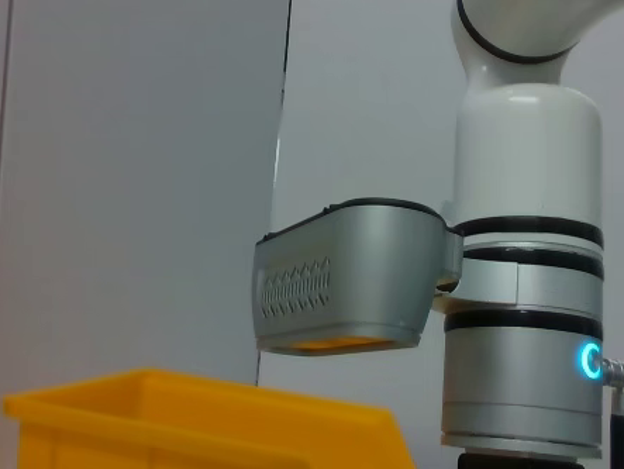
camera-to-point at <381, 465> distance (mm): 527
the point at <183, 21> depth estimate (mm): 763
front-most of the point at <396, 49>, the point at <55, 414>: point at <55, 414>
far object the point at <193, 19> vs the point at <314, 365>: point at <314, 365>
